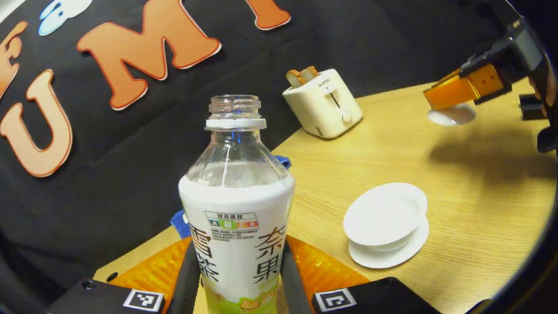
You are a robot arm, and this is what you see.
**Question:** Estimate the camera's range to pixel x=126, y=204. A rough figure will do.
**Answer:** around 51 cm

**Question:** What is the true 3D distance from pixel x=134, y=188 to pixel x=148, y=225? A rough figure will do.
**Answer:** around 15 cm

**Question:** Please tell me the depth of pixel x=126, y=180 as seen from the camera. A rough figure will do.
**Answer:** around 51 cm

